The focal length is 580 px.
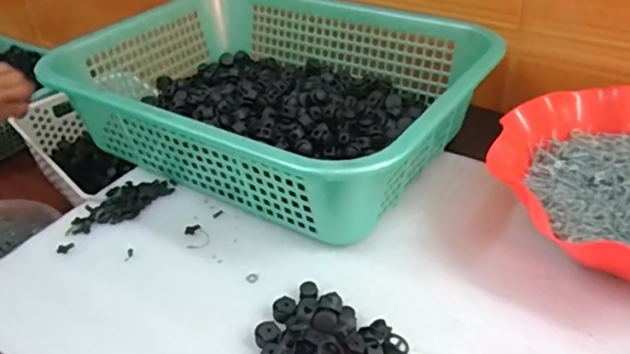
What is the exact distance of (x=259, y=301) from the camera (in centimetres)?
42.8

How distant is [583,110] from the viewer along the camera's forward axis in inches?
20.92

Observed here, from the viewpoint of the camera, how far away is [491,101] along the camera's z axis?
2.185 feet

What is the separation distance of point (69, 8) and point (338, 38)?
95.6cm

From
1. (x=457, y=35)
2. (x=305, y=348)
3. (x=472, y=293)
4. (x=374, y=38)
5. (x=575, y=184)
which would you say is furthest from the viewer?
(x=374, y=38)

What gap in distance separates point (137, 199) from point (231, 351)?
194 mm

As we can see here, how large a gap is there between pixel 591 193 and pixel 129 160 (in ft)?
1.388

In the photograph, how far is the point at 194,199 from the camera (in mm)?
528

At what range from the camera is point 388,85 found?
2.097 ft

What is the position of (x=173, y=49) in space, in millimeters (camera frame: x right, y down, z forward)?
(-170, -154, 693)

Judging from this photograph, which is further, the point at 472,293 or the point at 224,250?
the point at 224,250

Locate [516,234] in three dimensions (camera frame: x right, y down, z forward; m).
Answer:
(0.166, 0.047, 0.475)

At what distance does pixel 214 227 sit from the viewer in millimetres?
501

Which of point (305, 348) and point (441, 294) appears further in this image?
point (441, 294)

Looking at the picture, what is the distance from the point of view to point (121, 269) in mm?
463

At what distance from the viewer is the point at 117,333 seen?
416 mm

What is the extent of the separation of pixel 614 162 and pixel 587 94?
0.075 m

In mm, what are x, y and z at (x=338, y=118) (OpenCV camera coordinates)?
(23, -57, 556)

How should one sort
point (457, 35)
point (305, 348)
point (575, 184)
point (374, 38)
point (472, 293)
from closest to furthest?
point (305, 348)
point (472, 293)
point (575, 184)
point (457, 35)
point (374, 38)

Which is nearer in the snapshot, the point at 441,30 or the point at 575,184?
the point at 575,184

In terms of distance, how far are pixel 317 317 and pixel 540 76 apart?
0.397 m

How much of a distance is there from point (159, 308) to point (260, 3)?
1.411 ft

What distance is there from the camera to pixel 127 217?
0.515m
